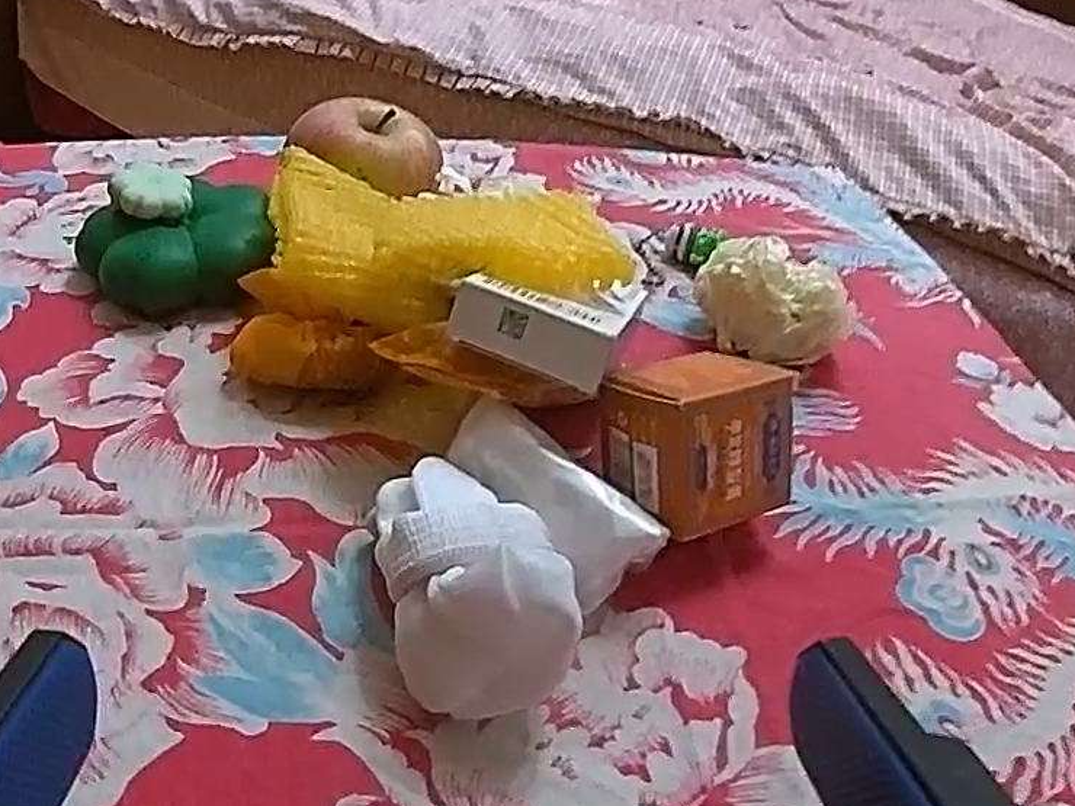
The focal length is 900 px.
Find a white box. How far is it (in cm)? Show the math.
Position in the image: (548, 326)
Edges: (466, 278), (620, 343)
Size in pixels = √((620 − 466)² + (343 − 278)²) = 167 px
Physical size ≈ 4.9 cm
Depth = focal length × physical size ÷ size in pixels = 900 × 4.9 ÷ 167 = 26.4 cm
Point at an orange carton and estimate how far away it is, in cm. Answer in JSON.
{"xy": [700, 442], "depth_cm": 25.2}
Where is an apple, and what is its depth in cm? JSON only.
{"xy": [366, 144], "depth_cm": 37.3}
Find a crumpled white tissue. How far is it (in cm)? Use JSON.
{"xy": [483, 609], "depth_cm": 21.1}
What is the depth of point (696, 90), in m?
0.871
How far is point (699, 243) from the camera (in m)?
0.417
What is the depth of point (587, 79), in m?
0.912
